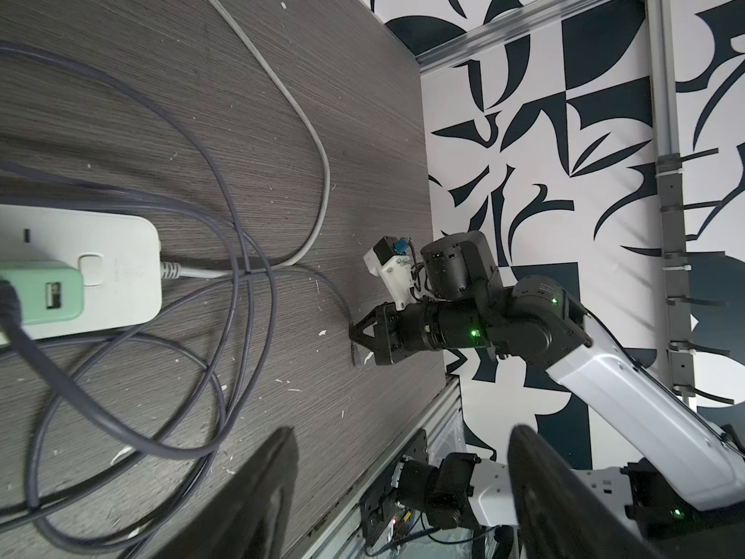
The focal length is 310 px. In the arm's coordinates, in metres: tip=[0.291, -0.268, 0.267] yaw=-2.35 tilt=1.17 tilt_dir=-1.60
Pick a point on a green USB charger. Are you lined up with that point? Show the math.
Green USB charger: at (49, 284)
Where the gripper would land, going straight down: (88, 387)
Offset right in the image ≈ -0.045 m
Offset up in the image ≈ 0.055 m
Image right, in the arm's axes = (cos(yaw), sin(yaw)) = (cos(-2.35), sin(-2.35)) = (-0.703, -0.711)
Image up, in the arm's axes = (-sin(yaw), cos(yaw)) = (0.711, -0.703)
Move = offset right × image right + offset up × image up = -0.045 × (-0.703, -0.711) + 0.055 × (0.711, -0.703) = (0.071, -0.007) m
Target = tip + move = (0.291, -0.268) + (0.071, -0.007) = (0.362, -0.275) m
Length of the move = √(0.071² + (-0.007)²) = 0.071 m
Lined up (within 0.02 m)? 0.071 ≥ 0.02, so no
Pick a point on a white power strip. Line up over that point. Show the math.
White power strip: at (104, 243)
Where the gripper would land, going straight down: (88, 387)
Offset right in the image ≈ -0.014 m (measured parallel to the ground, though from here the point appears right of the landing spot)
Offset up in the image ≈ 0.090 m
Image right, in the arm's axes = (cos(yaw), sin(yaw)) = (cos(-2.35), sin(-2.35)) = (-0.703, -0.711)
Image up, in the arm's axes = (-sin(yaw), cos(yaw)) = (0.711, -0.703)
Move = offset right × image right + offset up × image up = -0.014 × (-0.703, -0.711) + 0.090 × (0.711, -0.703) = (0.074, -0.053) m
Target = tip + move = (0.291, -0.268) + (0.074, -0.053) = (0.365, -0.321) m
Length of the move = √(0.074² + (-0.053)²) = 0.091 m
Lined up to begin with (within 0.02 m)? 0.091 ≥ 0.02, so no
